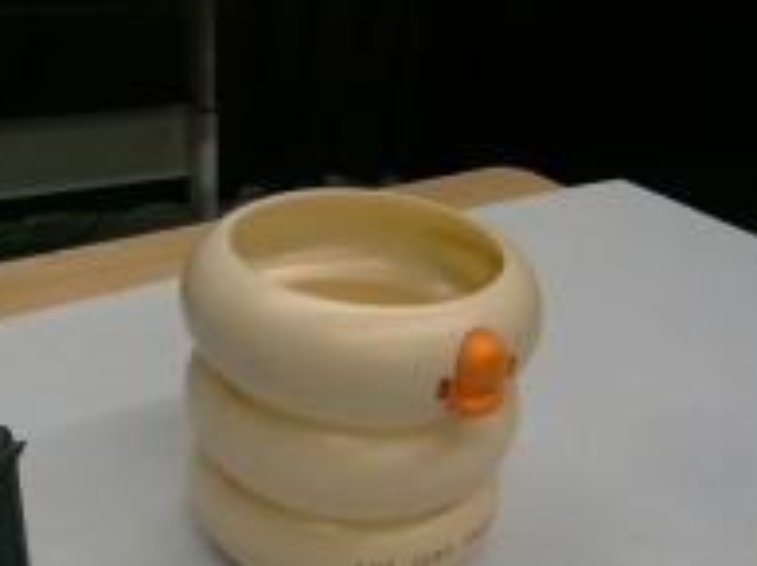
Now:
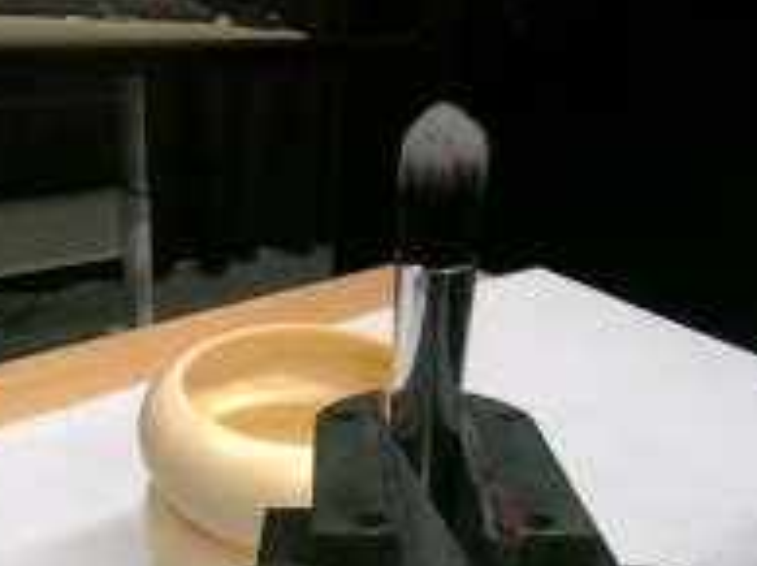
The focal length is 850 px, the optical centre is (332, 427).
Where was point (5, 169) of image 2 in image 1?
[74, 81]
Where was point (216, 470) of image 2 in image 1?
[267, 326]
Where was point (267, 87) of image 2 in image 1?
[343, 4]
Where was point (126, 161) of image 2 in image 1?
[195, 76]
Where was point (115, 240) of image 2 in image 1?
[181, 158]
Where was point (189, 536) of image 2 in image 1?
[232, 405]
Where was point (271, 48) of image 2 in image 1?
out of view
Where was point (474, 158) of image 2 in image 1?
moved
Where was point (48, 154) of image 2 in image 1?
[118, 66]
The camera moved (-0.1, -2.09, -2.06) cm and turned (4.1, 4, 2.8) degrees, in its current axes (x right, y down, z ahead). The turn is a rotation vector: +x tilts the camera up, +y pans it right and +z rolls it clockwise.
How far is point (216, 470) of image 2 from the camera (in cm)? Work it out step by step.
Same point in image 1: (267, 326)
Lens distortion: small
With the camera's turn undone = (267, 326) rotated by (-4.1, -4, -2.8) degrees = (204, 391)
Disparity in y = 391 - 470 = -79 px
Pixels from centre = 391 - 427 = -36 px
Depth = (focal length × move down - pixels from centre × move ahead) / disparity = (850 × (-2.09) - (-36) × (-2.06)) / (-79) = (-1776.5 - 74.16) / (-79) = -1850.66 / (-79) = 23.4 cm
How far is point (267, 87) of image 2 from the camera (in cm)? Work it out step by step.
Same point in image 1: (343, 4)
Lens distortion: small
With the camera's turn undone = (343, 4) rotated by (-4.1, -4, -2.8) degrees = (266, 78)
Disparity in y = 78 - 87 = -9 px, too small to triangulate
Estimated depth ≈ 234.6 cm
